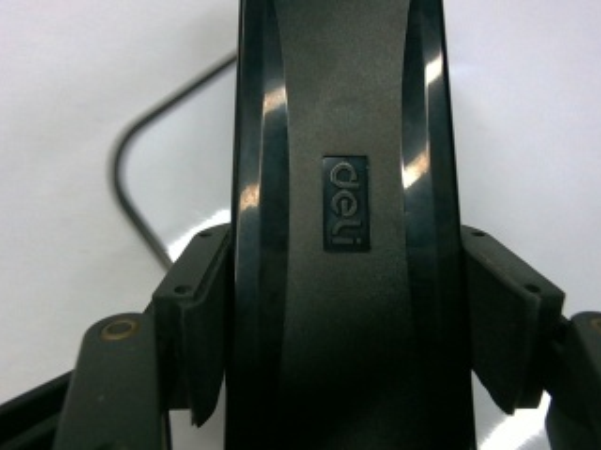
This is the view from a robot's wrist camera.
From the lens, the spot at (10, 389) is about 11 cm away.
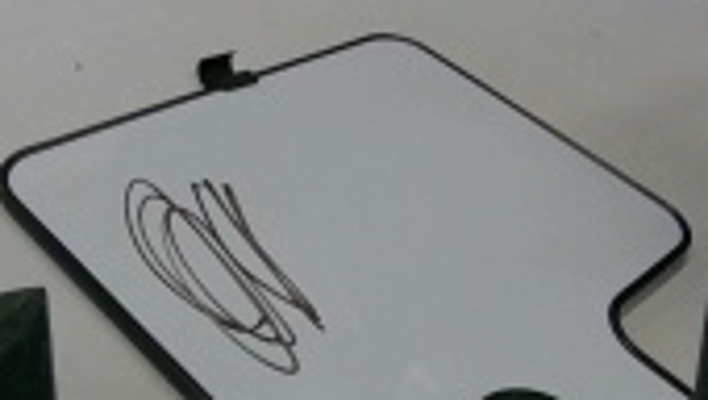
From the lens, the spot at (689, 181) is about 38 cm away.
